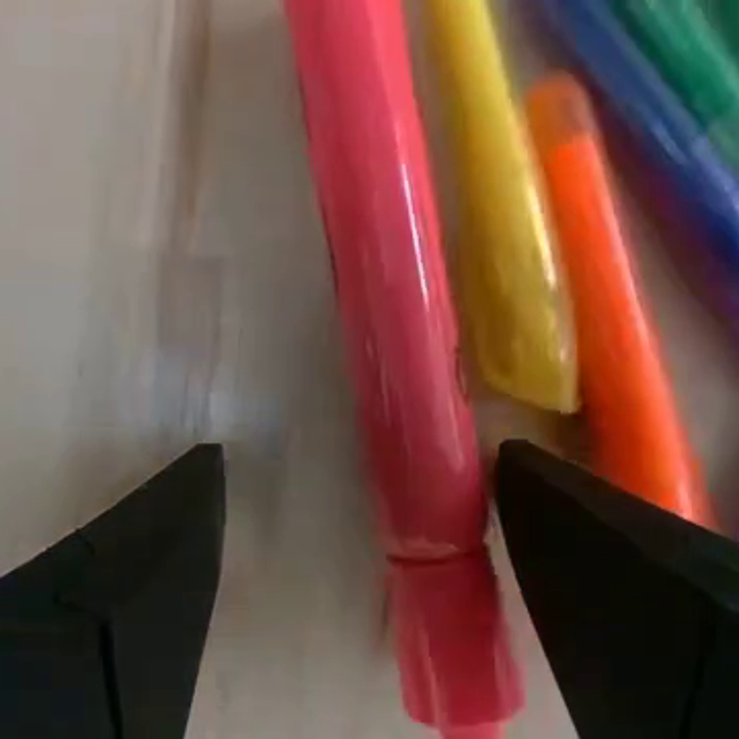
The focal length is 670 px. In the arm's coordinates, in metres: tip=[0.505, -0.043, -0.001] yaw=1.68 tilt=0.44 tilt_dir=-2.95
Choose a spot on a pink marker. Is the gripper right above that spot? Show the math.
Pink marker: at (399, 391)
Spot straight below the gripper: (373, 477)
Gap right in the image ≈ 0.003 m
Gap up in the image ≈ 0.014 m
Image right, in the arm's axes = (cos(yaw), sin(yaw)) = (cos(1.68), sin(1.68)) = (-0.109, 0.994)
Image up, in the arm's axes = (-sin(yaw), cos(yaw)) = (-0.994, -0.109)
Move = gap right × image right + gap up × image up = 0.003 × (-0.109, 0.994) + 0.014 × (-0.994, -0.109) = (-0.014, 0.001) m
Goal = tip + move = (0.505, -0.043) + (-0.014, 0.001) = (0.491, -0.042) m
Distance to move = √((-0.014)² + 0.001²) = 0.014 m
Lined up (within 0.02 m)? 0.014 < 0.02, so yes
